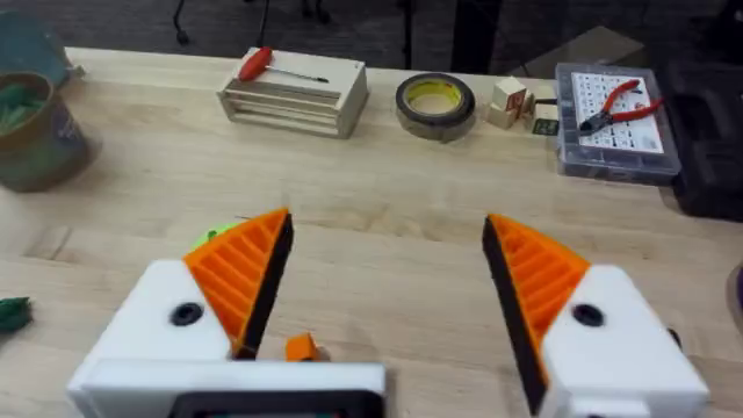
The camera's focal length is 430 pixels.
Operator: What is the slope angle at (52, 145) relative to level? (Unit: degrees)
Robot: 84°
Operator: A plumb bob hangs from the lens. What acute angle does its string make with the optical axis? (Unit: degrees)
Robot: 36°
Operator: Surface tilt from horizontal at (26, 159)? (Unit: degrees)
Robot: 86°
